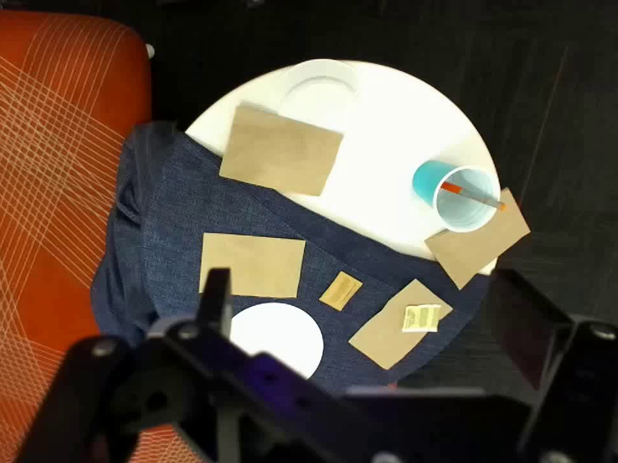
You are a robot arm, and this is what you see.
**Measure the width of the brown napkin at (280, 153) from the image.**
10.6 centimeters

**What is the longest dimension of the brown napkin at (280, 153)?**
16.3 centimeters

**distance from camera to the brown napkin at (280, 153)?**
70.9 centimeters

